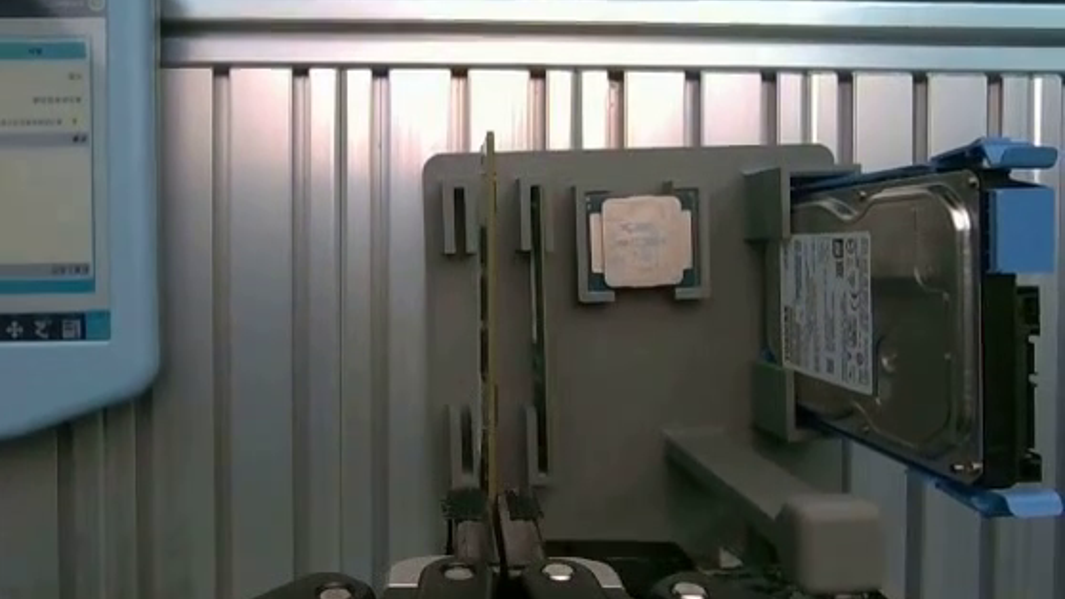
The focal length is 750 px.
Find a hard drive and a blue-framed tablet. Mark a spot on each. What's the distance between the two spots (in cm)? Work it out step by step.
Hard drive: pixel (905, 327), depth ≈ 26.1 cm
Blue-framed tablet: pixel (2, 60), depth ≈ 34.2 cm
Difference in the image plane ≈ 38.3 cm
Depth difference = 34.2 - 26.1 = 8.1 cm
Straight-line distance = √(difference in the image plane² + depth difference²) = √(38.3² + 8.1²) = 39.1 cm
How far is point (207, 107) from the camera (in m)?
0.38
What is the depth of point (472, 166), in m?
0.37
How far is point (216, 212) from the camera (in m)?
0.38
